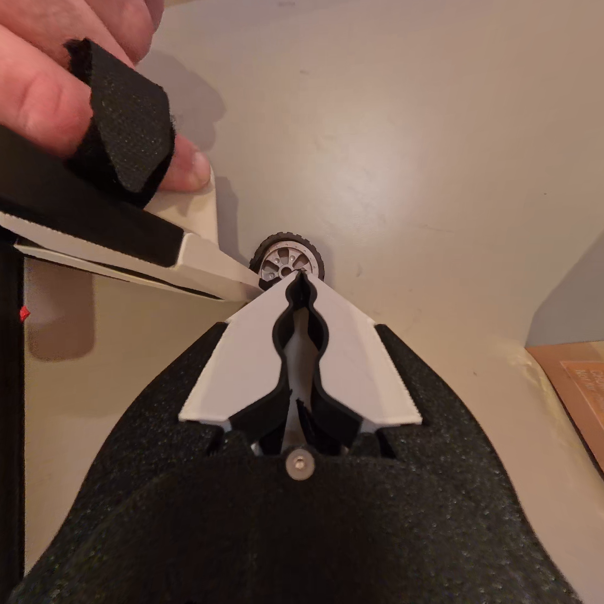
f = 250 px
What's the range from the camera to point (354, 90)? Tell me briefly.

Roughly 166 mm from the viewpoint.

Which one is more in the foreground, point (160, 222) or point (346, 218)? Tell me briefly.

Point (160, 222) is in front.

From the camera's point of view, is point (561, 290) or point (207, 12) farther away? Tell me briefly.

Point (207, 12) is the more distant one.

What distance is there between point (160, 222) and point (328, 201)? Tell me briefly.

Close to 108 mm.

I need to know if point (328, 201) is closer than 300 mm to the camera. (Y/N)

Y

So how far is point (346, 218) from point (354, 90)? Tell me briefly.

Roughly 87 mm in a straight line.

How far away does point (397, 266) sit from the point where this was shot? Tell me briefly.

Estimated at 155 mm.

